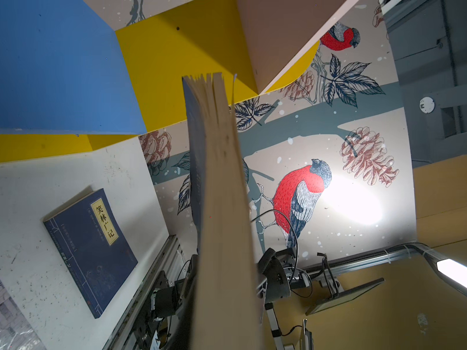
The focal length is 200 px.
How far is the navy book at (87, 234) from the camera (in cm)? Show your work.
Actual size ≈ 18.8 cm
Edge pixels: (72, 204), (117, 290)
Size in the image = √((117 − 72)² + (290 − 204)²) = 97 px
Distance = focal length × actual size / size in the image = 200 × 18.8 / 97 = 38.8 cm
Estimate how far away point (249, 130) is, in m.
0.744
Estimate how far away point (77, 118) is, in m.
0.232
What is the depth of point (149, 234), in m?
0.618
